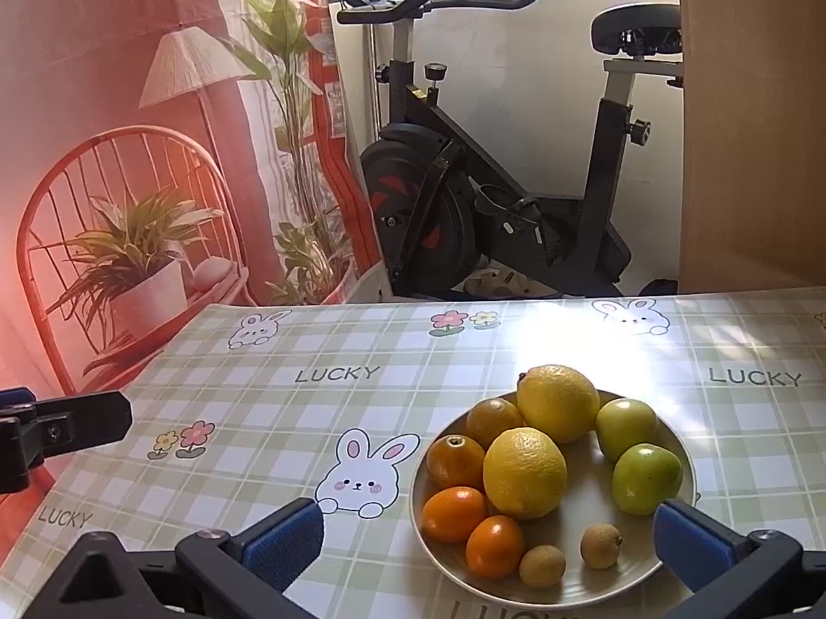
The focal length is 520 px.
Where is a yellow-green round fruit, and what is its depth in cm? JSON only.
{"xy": [525, 467], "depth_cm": 30.9}
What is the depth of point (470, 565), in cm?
29.7
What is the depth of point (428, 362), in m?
0.503
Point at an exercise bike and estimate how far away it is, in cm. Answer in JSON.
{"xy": [448, 206], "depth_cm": 124.4}
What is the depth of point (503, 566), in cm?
29.3
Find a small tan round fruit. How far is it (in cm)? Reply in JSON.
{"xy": [545, 565], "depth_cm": 28.7}
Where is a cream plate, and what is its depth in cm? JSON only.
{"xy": [587, 501], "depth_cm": 34.3}
